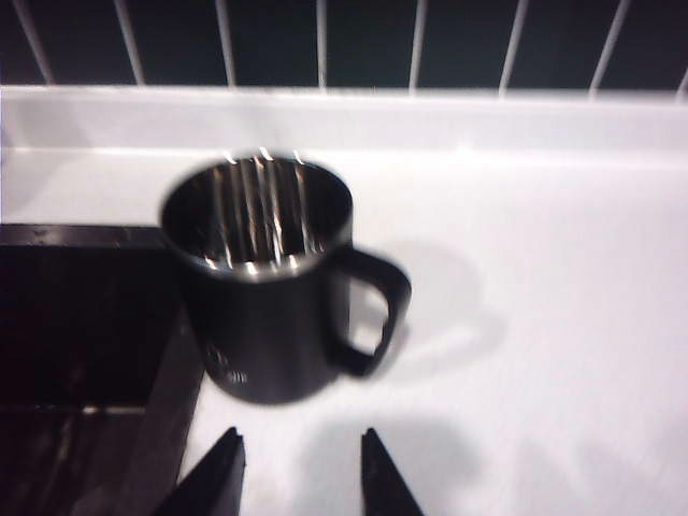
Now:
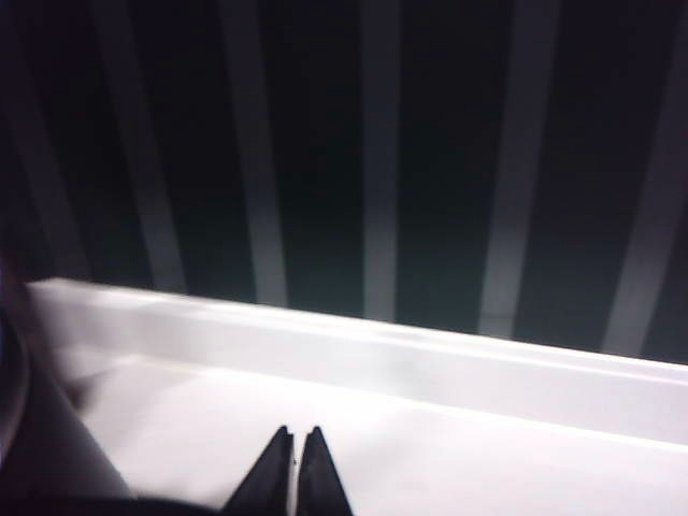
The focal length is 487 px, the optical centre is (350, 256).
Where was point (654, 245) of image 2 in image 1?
out of view
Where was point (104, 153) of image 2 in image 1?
out of view
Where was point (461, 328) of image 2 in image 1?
[298, 80]
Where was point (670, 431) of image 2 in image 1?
[454, 141]
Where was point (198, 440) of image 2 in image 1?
[98, 189]
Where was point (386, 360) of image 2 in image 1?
[243, 114]
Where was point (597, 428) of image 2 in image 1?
[405, 147]
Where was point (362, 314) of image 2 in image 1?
[218, 78]
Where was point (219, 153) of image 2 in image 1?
out of view
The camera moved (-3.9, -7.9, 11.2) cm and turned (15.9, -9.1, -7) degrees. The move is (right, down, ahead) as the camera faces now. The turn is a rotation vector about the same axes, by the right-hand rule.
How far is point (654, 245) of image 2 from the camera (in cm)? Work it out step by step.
Match in image 1: out of view, so can't triangulate
Depth ≈ 27.4 cm
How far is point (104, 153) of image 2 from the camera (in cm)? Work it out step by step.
Match in image 1: out of view, so can't triangulate
Depth ≈ 32.3 cm
